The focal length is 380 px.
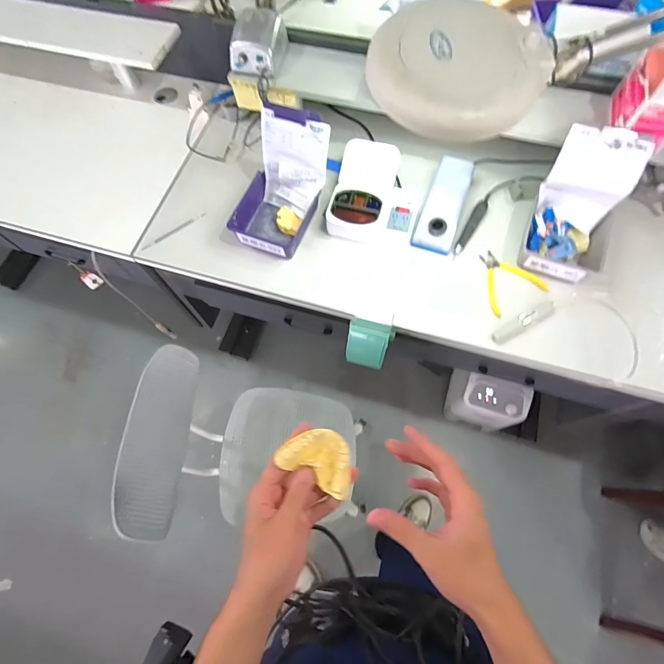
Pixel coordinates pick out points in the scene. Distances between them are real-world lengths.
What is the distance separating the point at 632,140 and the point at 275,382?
138.6 cm

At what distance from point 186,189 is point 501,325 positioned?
788 mm

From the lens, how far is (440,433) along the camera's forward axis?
63.44 inches

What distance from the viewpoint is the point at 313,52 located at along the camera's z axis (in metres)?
0.917

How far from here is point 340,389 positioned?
5.389 feet

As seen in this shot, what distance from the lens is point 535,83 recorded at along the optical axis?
47.1 cm

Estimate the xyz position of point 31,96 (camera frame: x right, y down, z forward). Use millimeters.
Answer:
(-847, -662, 1056)

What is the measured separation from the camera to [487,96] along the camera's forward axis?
1.481 feet

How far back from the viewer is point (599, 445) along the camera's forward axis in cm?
146.4

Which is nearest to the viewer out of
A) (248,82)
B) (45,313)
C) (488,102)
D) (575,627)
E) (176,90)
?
(488,102)

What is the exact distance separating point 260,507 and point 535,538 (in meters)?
1.566

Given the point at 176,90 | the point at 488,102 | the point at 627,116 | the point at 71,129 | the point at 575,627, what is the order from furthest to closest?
the point at 575,627
the point at 71,129
the point at 176,90
the point at 627,116
the point at 488,102

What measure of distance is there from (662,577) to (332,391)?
134.0cm

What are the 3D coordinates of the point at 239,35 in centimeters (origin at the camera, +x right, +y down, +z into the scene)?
(-20.1, -64.1, 81.5)

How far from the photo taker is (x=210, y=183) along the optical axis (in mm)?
923

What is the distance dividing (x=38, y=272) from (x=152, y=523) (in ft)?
5.310

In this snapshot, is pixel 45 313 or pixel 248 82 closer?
pixel 248 82

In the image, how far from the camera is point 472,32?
0.484 metres

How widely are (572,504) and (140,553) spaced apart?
1703 mm

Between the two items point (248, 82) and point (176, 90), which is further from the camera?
point (176, 90)

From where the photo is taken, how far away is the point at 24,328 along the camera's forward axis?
5.460 ft

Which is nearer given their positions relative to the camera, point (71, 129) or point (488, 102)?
point (488, 102)

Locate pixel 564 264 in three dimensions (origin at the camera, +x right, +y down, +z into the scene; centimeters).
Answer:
(47.9, -14.0, 78.1)
